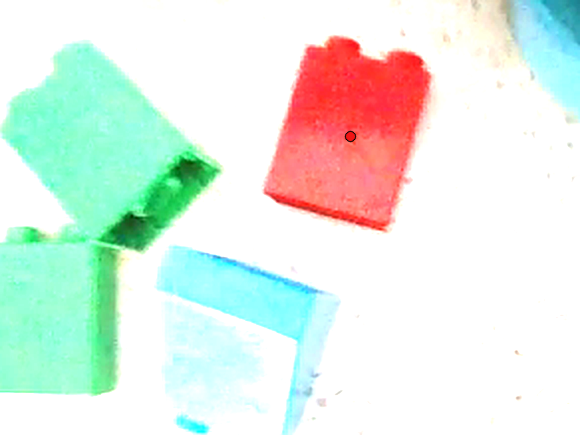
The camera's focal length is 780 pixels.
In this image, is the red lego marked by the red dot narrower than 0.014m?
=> no
